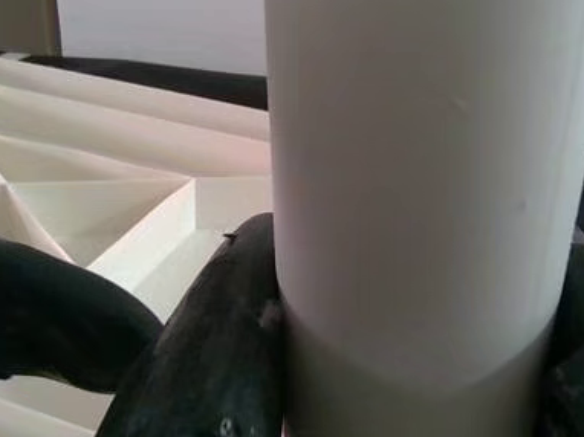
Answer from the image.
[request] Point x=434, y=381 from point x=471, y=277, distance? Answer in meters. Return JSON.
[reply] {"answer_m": 0.013}
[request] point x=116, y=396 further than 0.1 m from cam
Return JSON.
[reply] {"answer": false}
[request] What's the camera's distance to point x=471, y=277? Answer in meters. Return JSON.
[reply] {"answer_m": 0.059}
